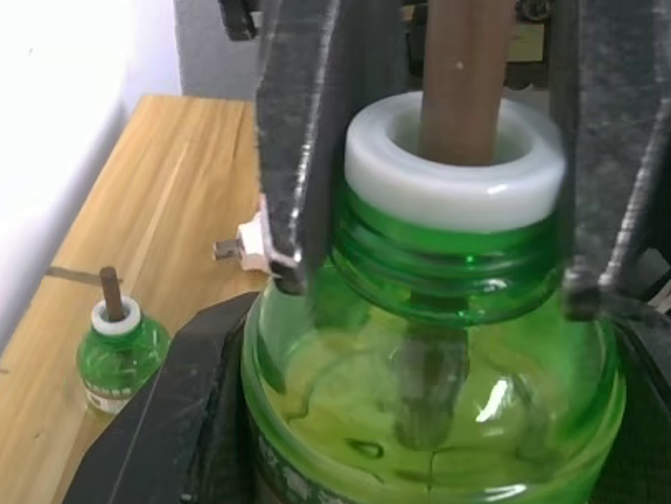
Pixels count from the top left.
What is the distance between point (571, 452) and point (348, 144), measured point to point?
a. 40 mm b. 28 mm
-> a
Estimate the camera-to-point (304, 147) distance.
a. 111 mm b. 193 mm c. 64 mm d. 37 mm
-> c
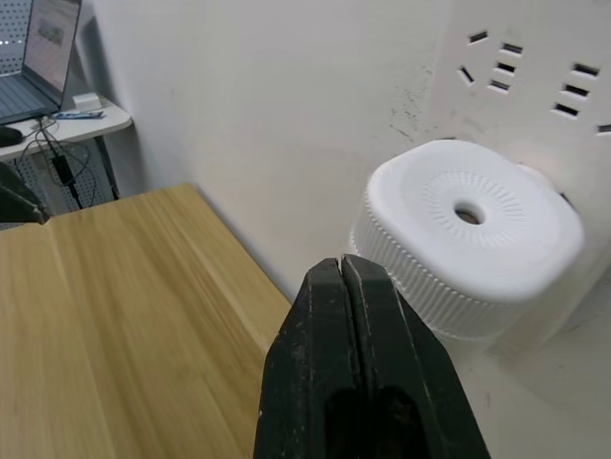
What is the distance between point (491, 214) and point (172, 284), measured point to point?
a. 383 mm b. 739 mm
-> a
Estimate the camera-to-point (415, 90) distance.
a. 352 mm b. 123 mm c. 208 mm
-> c
